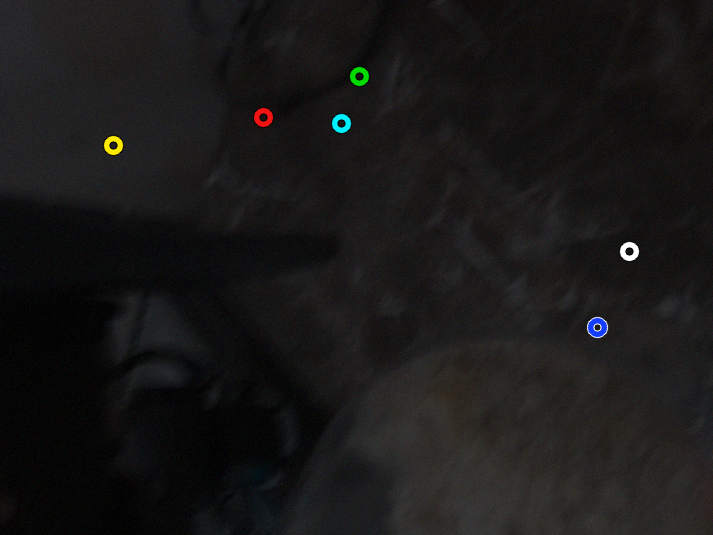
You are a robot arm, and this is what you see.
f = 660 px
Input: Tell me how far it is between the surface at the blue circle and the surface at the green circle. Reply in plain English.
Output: The distance from the surface at the blue circle to the surface at the green circle is 284 millimeters.
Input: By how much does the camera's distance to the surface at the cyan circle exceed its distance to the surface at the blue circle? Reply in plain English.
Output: The extra depth of the surface at the cyan circle over the surface at the blue circle is 203 millimeters.
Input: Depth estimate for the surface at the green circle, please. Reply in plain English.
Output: From the lens, the surface at the green circle is about 543 millimeters away.
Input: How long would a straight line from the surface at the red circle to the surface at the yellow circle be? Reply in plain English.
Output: The surface at the red circle and the surface at the yellow circle are 181 millimeters apart.
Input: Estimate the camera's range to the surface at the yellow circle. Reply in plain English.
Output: The camera is separated from the surface at the yellow circle by 745 millimeters.
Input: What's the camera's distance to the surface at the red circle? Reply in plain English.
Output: From the lens, the surface at the red circle is about 650 millimeters away.
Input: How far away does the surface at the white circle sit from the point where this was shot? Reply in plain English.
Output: The range from the camera to the surface at the white circle is 341 millimeters.
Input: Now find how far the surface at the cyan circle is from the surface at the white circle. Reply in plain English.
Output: A string stretched from the surface at the white circle to the surface at the cyan circle would measure 283 millimeters.
